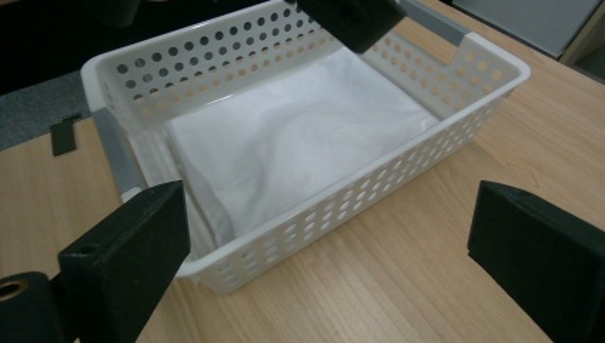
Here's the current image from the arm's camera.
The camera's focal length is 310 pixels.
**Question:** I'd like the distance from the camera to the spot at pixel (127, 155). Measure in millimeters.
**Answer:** 191 mm

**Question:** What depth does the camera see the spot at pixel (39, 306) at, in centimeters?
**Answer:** 5.1 cm

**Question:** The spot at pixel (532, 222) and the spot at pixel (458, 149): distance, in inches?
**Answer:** 9.5 in

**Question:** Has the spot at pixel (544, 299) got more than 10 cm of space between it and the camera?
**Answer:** no

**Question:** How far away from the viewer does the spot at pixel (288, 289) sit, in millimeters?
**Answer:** 222 mm

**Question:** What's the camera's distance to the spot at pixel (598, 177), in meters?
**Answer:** 0.275 m

